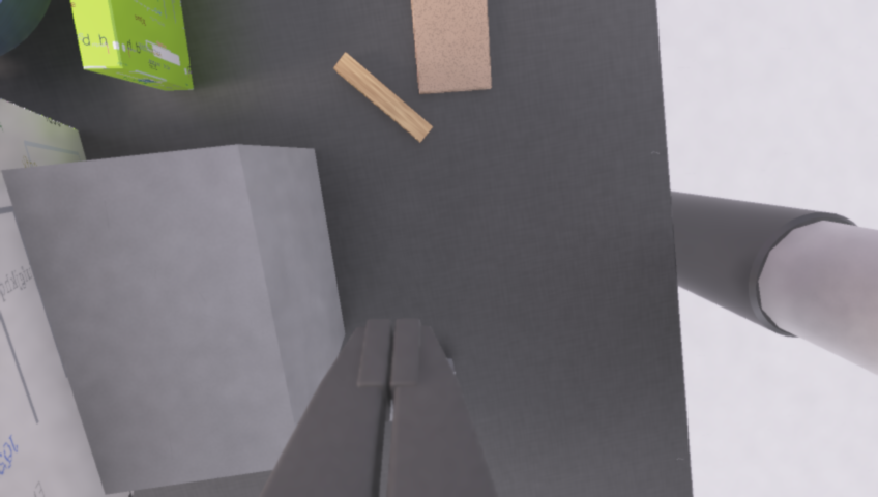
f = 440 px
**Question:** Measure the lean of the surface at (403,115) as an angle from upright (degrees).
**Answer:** 90°.

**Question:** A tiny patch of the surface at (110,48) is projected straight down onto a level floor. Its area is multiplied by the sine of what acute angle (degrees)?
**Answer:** 89°.

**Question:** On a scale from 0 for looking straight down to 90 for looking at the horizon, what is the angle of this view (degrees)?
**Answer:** 13°.

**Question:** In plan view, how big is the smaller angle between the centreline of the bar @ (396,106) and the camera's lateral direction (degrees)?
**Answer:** 39°.

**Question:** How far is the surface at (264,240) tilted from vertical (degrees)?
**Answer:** 0°.

